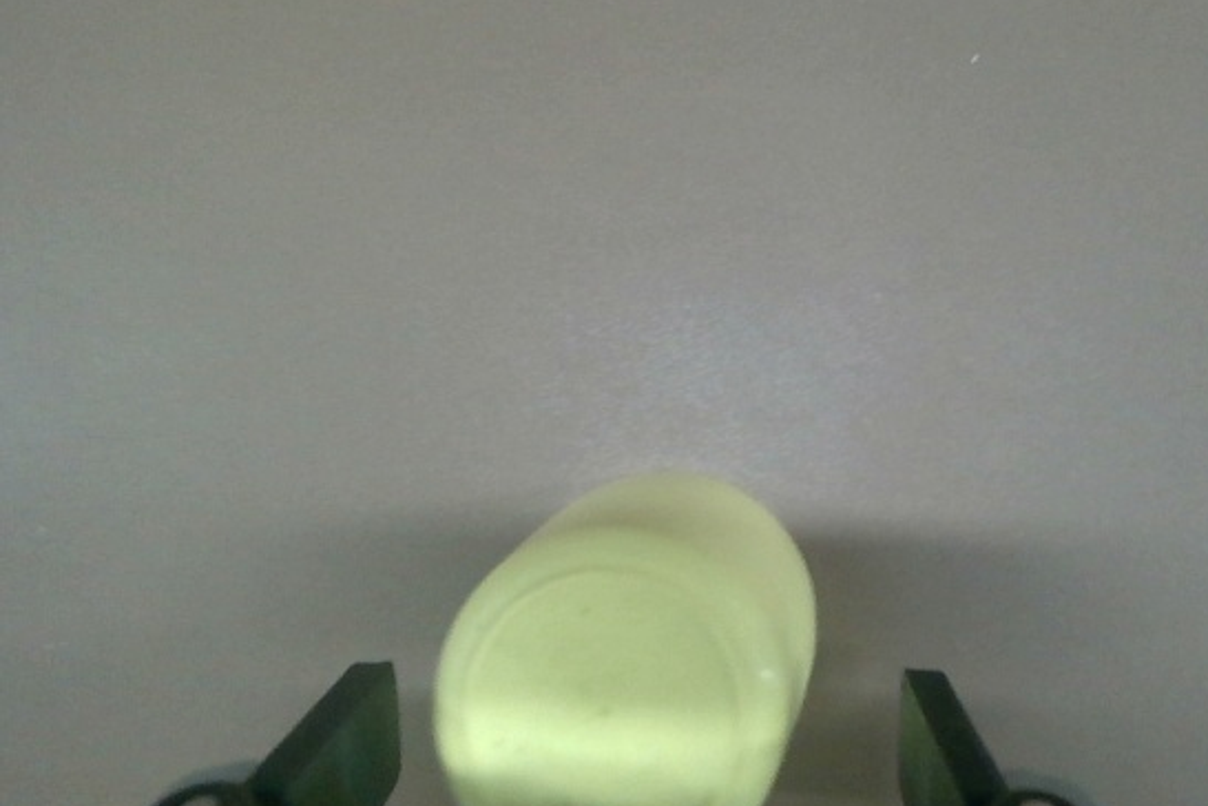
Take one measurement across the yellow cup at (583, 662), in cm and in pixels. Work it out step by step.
True size ≈ 5.5 cm
Opposite edges: (458, 618), (787, 736)
Apparent size = √((787 - 458)² + (736 - 618)²) = 350 px
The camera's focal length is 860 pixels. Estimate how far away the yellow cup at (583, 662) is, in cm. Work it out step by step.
Distance from the camera = focal length × true size / apparent size = 860 × 5.5 / 350 = 13.5 cm
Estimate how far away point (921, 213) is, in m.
0.224
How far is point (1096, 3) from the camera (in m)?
0.229
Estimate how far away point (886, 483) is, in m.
0.216
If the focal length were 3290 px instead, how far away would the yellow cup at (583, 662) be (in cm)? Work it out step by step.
Distance from the camera = focal length × true size / apparent size = 3290 × 5.5 / 350 = 51.7 cm
